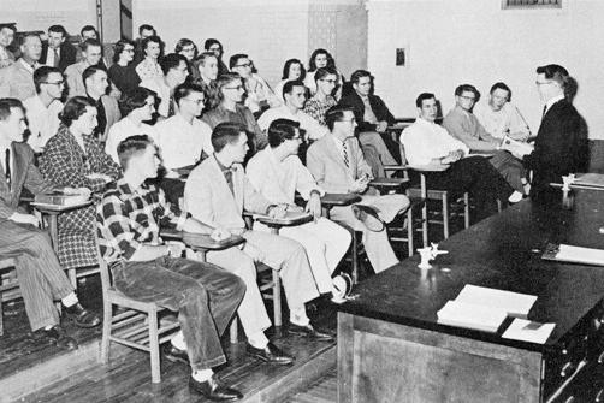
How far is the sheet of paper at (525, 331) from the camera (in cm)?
248.4
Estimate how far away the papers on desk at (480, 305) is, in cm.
268.8
